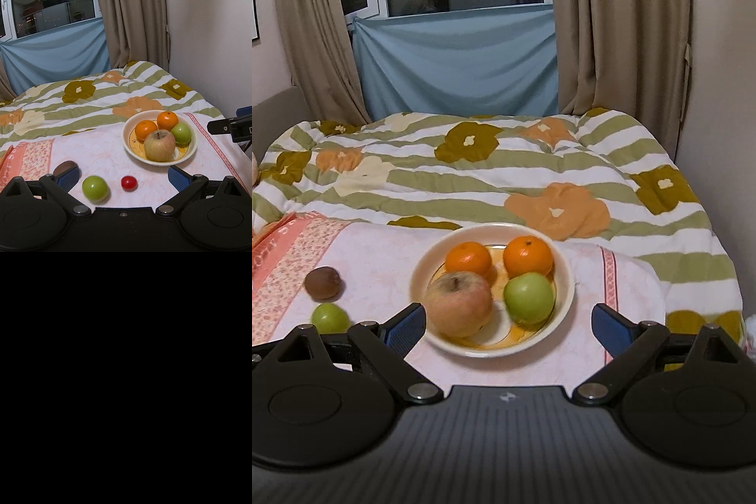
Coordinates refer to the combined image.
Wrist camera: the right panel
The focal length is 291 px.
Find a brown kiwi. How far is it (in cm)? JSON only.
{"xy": [323, 287], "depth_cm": 34.4}
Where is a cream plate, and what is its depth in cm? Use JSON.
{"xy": [564, 295], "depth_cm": 31.9}
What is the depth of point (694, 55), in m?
0.89
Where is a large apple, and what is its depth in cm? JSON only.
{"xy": [459, 305], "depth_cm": 27.1}
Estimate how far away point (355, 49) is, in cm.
126.1
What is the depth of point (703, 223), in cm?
60.8
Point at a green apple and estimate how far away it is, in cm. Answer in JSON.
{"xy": [528, 297], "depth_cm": 29.4}
